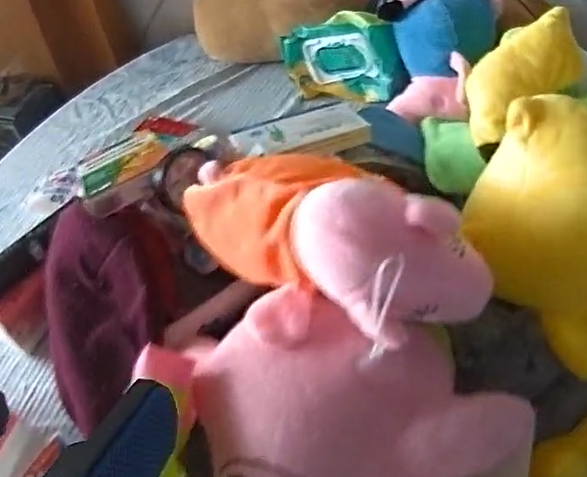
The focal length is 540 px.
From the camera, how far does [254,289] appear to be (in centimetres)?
42.3

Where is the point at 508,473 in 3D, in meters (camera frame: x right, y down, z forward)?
(0.127, 0.147, 0.290)

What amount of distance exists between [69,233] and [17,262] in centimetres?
11.1

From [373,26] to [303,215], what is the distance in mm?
336

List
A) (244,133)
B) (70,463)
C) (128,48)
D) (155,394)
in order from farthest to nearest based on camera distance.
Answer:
(128,48)
(244,133)
(155,394)
(70,463)

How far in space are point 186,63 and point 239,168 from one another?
55.1cm

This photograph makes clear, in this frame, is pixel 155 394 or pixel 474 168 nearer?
pixel 155 394

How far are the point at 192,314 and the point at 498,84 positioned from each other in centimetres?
29.9

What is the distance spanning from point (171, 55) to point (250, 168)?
23.91 inches

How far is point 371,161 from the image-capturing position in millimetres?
478

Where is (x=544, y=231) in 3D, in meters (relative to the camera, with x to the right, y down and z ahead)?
(0.151, -0.004, 0.301)

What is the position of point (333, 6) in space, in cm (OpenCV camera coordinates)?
(4.1, -28.4, 61.8)

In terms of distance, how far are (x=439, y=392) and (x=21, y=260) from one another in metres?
0.416

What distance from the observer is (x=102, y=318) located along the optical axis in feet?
1.288

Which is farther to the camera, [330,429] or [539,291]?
[539,291]

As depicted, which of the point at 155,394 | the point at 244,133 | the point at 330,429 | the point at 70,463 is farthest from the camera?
the point at 244,133

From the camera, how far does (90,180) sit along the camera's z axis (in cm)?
46.2

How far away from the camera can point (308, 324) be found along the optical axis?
0.304m

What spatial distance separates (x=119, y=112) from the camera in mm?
772

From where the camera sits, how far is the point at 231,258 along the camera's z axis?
13.94 inches

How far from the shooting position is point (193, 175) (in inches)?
16.98

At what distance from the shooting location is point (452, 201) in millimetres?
445

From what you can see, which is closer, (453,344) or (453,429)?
(453,429)
